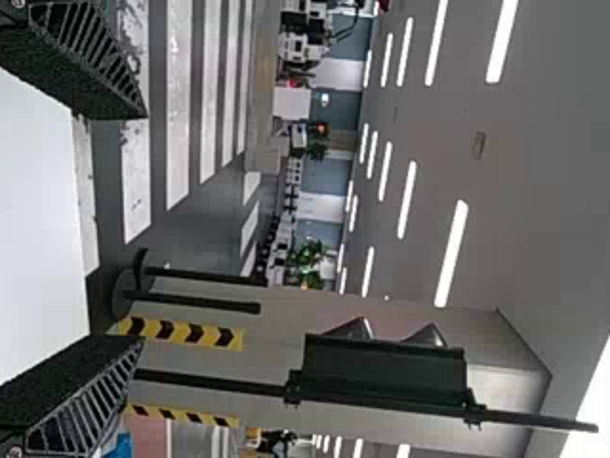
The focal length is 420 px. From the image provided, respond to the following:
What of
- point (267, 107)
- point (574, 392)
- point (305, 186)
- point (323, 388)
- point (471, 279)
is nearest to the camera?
point (323, 388)

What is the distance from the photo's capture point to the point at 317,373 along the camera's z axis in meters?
1.82

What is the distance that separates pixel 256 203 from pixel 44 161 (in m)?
8.22

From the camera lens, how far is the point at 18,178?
1.678ft

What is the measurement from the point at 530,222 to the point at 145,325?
270.4 cm

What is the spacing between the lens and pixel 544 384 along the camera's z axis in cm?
254.0

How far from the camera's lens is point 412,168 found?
21.407ft

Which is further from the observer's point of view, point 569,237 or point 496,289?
point 496,289

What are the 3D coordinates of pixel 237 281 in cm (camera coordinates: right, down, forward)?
(-47.6, 36.8, 289.7)

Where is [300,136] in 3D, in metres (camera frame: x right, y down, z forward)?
(-0.165, -3.055, 13.638)

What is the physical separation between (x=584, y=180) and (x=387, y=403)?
1.76 m

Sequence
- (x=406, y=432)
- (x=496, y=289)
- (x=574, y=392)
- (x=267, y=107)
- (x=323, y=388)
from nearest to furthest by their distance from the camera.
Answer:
(x=323, y=388) → (x=574, y=392) → (x=406, y=432) → (x=496, y=289) → (x=267, y=107)

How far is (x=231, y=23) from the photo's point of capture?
182.05 inches

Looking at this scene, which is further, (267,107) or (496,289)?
(267,107)

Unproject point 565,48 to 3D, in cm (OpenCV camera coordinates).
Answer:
(172.6, -119.9, 276.1)

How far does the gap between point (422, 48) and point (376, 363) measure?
635.1 centimetres

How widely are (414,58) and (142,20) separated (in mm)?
5909

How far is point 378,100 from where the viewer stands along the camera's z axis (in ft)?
35.33

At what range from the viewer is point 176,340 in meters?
2.54

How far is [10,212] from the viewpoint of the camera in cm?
50.6

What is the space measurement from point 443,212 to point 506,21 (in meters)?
2.05

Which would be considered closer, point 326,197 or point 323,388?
point 323,388

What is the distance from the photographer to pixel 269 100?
7.40 metres
